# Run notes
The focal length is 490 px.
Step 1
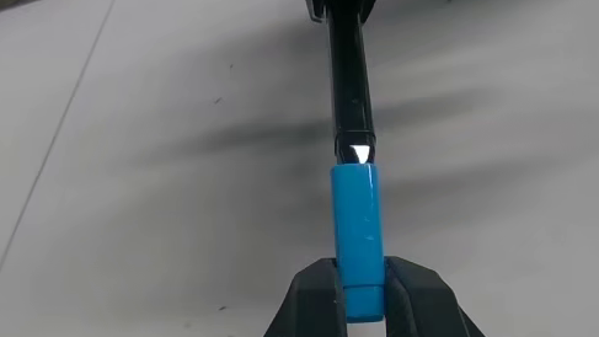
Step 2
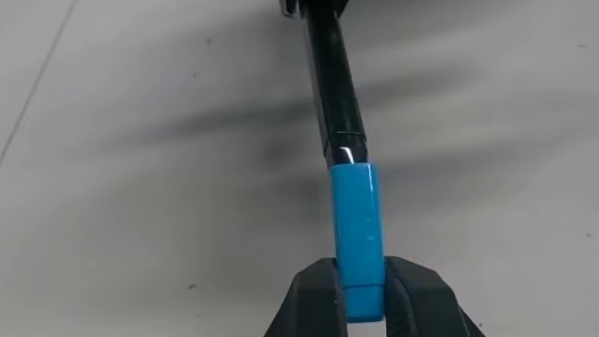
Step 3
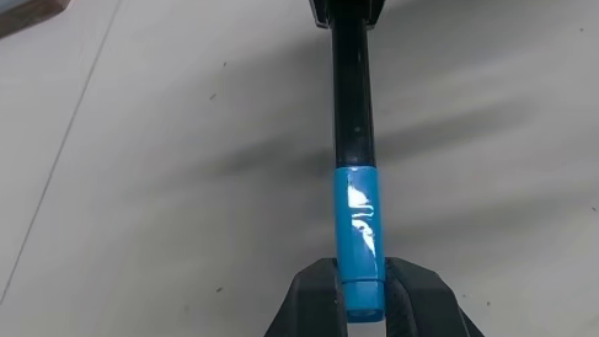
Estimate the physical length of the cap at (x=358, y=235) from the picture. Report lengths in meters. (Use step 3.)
0.033 m
